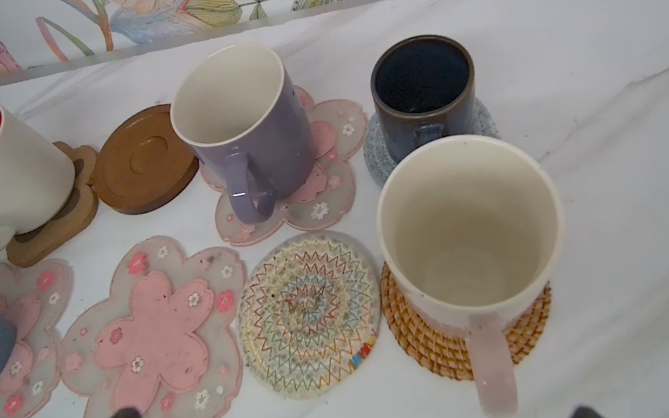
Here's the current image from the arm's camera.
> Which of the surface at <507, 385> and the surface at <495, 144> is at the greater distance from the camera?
the surface at <495, 144>
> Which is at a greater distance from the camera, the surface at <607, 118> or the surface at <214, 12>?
the surface at <214, 12>
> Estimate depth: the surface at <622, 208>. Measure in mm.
about 275 millimetres
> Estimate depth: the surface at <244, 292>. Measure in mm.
about 320 millimetres
